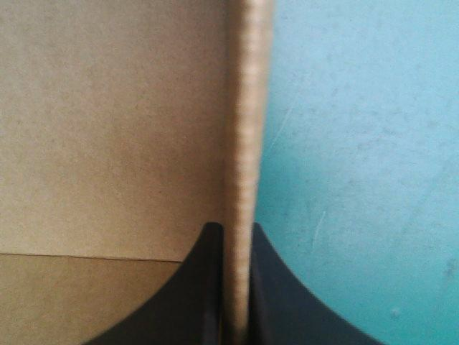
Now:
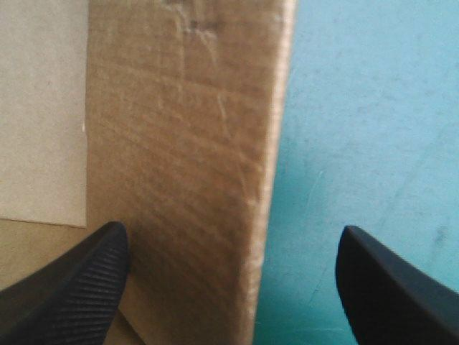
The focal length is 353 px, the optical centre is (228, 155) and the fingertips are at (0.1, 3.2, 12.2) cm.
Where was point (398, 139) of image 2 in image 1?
[401, 173]
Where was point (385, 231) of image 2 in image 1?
[394, 268]
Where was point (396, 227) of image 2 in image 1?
[405, 263]
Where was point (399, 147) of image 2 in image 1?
[403, 182]
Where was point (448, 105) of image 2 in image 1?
[452, 136]
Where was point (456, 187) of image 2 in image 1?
out of view
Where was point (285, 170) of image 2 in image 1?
[286, 212]
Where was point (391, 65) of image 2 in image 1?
[391, 99]
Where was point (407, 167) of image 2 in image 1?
[413, 201]
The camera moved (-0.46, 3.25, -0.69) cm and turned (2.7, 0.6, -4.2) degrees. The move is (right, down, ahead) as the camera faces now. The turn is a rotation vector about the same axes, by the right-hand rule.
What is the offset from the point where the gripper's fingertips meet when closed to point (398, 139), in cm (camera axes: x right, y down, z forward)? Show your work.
Same point in image 1: (401, 173)
Lens distortion: small
With the camera's turn undone = (401, 173) rotated by (-2.7, -0.6, 4.2) degrees = (395, 202)
Shift in y = 202 - 139 = 63 px
Pixels from centre = 202 - 155 = 47 px
Depth = (focal length * move down - pixels from centre * move ahead) / shift = (353 * 3.25 - 47 * (-0.69)) / 63 = (1147.25 - (-32.43)) / 63 = 1179.68 / 63 = 18.7 cm
Right of the camera = (x - centre x) * depth / focal length = (398 - 228) * 18.7 / 353 = 9.0 cm
Down from the camera = (y - centre y) * depth / focal length = (139 - 155) * 18.7 / 353 = -0.8 cm
From the fingertips = (right, down, depth) - fingertips = (9.0, -0.8, 18.7) - (0.1, 3.2, 12.2) = (8.9, -4.0, 6.5) cm
Between the fingers? no
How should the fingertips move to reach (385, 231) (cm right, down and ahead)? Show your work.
Same point in image 1: (394, 268)
Lens distortion: small
With the camera's turn undone = (394, 268) rotated by (-2.7, -0.6, 4.2) degrees = (383, 298)
Shift in y = 298 - 231 = 67 px
Pixels from centre = 298 - 155 = 143 px
Depth = (focal length * move down - pixels from centre * move ahead) / shift = (353 * 3.25 - 143 * (-0.69)) / 67 = (1147.25 - (-98.67)) / 67 = 1245.92 / 67 = 18.6 cm
Right of the camera = (x - centre x) * depth / focal length = (385 - 228) * 18.6 / 353 = 8.3 cm
Down from the camera = (y - centre y) * depth / focal length = (231 - 155) * 18.6 / 353 = 4.0 cm
From the fingertips = (right, down, depth) - fingertips = (8.3, 4.0, 18.6) - (0.1, 3.2, 12.2) = (8.2, 0.8, 6.4) cm
Between the fingers? no
